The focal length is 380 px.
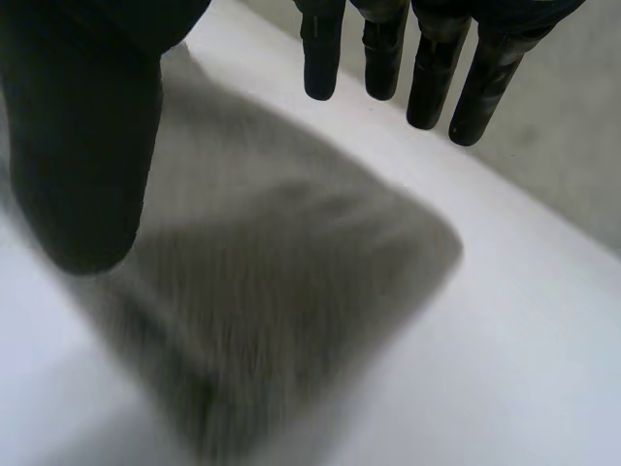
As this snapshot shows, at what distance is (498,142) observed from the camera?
612mm

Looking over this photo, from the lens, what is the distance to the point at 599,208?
21.82 inches

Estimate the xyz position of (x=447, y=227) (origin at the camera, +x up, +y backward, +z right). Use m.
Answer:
(0.003, -0.470, 0.173)

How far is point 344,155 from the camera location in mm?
515

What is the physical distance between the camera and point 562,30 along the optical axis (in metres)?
0.531

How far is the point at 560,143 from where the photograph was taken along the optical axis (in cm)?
56.2

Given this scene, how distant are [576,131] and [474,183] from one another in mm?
159

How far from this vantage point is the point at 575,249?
1.737ft

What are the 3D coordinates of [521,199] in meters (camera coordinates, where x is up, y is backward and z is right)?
(0.047, -0.583, 0.329)

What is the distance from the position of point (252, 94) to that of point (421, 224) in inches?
12.01

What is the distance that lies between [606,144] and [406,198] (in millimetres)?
309

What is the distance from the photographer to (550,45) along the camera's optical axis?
0.542 metres

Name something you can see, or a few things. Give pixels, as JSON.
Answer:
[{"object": "towel", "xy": [292, 292]}]

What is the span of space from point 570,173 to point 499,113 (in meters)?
0.138

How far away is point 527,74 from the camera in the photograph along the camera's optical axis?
56.7 centimetres
